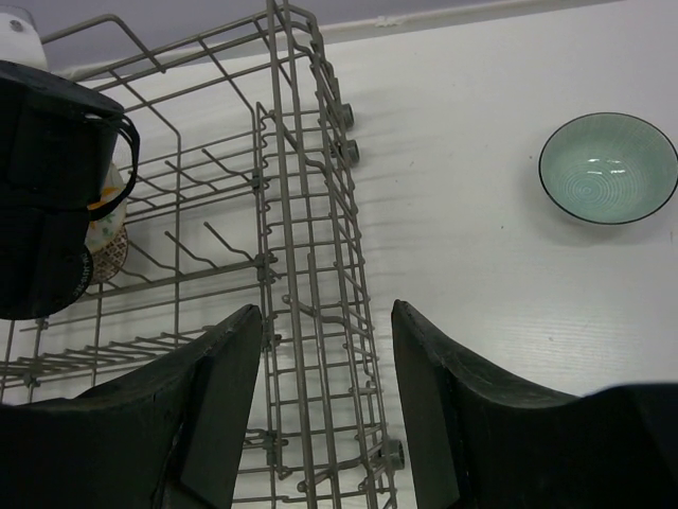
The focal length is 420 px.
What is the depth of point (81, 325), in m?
0.510
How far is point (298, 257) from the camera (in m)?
0.466
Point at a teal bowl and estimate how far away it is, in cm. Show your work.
Position in the image: (608, 164)
Endpoints: (608, 113), (608, 224)
Size in the image = 224 - 113 = 111 px
Real size ~ 10.3 cm
Distance from the camera = focal length * real size / size in the image = 420 * 10.3 / 111 = 39.0 cm
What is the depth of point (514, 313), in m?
0.410
